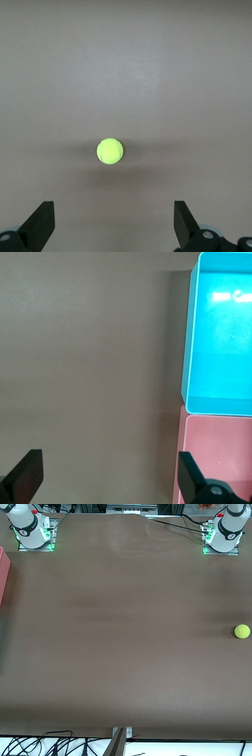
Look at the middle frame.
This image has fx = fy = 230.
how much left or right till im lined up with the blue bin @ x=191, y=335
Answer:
Right: 14.2 centimetres.
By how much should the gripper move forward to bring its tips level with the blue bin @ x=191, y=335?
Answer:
31.1 centimetres.
